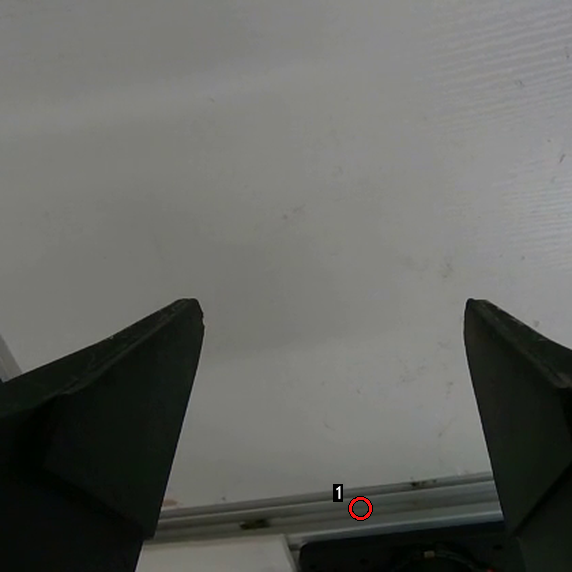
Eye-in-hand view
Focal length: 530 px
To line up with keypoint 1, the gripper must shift right.
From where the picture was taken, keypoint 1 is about 38.5 cm away.
